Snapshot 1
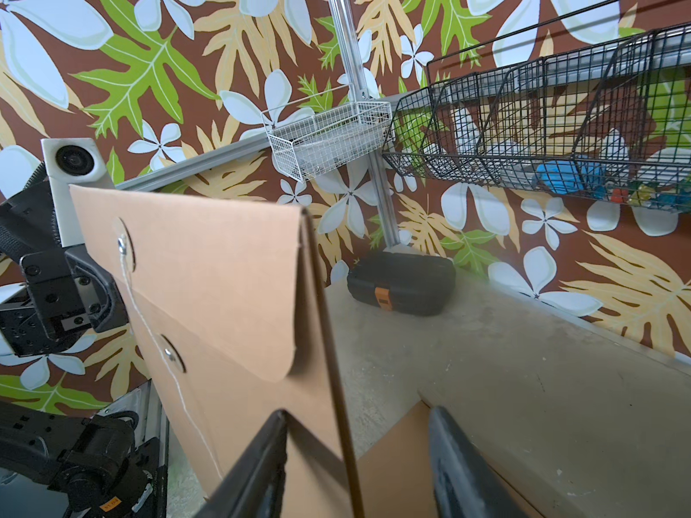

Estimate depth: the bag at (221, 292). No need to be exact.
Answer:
95 millimeters
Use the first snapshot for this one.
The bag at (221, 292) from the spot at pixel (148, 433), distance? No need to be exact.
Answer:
702 millimeters
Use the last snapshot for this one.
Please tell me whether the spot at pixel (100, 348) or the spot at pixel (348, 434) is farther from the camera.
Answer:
The spot at pixel (100, 348)
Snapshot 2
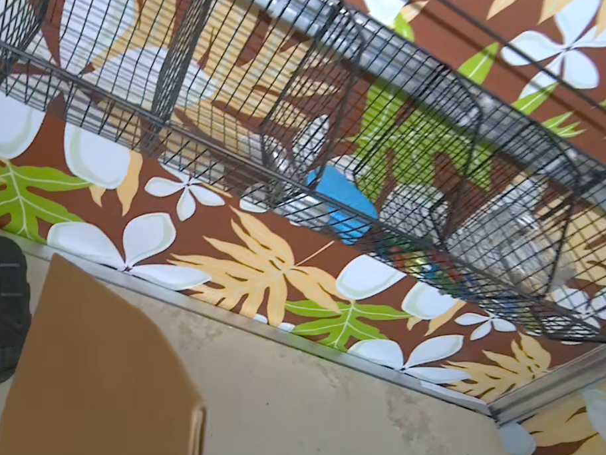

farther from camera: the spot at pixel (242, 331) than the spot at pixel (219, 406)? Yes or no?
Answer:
Yes
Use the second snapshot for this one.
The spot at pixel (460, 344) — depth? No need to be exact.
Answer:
795 millimeters
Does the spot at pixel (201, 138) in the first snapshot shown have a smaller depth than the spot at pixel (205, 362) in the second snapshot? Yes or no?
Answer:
No
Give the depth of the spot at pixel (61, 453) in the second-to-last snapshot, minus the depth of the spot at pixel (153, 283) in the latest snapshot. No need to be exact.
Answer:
-175 millimeters
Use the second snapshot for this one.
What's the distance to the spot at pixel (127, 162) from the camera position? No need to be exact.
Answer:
472 millimeters
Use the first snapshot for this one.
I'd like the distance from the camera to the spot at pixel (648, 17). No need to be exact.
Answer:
302 millimeters
